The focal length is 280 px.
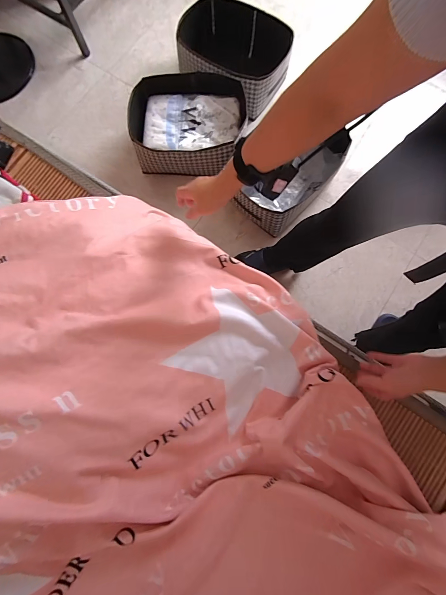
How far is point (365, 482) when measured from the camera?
476 millimetres

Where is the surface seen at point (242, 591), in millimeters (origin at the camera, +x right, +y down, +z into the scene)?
(33, 494, 462)

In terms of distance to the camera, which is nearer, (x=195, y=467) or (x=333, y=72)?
(x=333, y=72)

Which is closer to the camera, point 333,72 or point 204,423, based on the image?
point 333,72

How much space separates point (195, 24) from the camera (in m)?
1.188

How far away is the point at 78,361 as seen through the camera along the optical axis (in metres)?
0.419

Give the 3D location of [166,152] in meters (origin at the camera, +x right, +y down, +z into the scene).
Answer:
(-0.209, -0.536, 1.017)

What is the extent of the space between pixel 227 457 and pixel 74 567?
0.274 m

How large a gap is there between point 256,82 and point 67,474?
132.7 cm

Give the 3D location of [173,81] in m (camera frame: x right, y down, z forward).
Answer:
(-0.195, -0.849, 1.081)

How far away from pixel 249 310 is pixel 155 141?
87.6 cm

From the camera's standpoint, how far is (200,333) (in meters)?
0.505

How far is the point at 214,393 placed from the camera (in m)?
0.512

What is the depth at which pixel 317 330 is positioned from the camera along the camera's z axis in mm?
580

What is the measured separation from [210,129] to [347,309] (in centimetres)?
91.2

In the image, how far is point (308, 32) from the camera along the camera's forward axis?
4.672 feet

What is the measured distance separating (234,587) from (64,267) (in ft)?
1.981

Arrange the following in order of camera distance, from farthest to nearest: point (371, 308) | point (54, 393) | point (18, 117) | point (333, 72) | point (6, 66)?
point (6, 66), point (18, 117), point (371, 308), point (54, 393), point (333, 72)

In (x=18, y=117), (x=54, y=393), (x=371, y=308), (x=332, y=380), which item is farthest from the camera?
(x=18, y=117)

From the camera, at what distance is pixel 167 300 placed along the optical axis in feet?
1.695

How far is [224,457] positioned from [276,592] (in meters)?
0.230

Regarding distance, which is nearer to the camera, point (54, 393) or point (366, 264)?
point (54, 393)

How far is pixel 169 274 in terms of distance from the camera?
1.769 feet
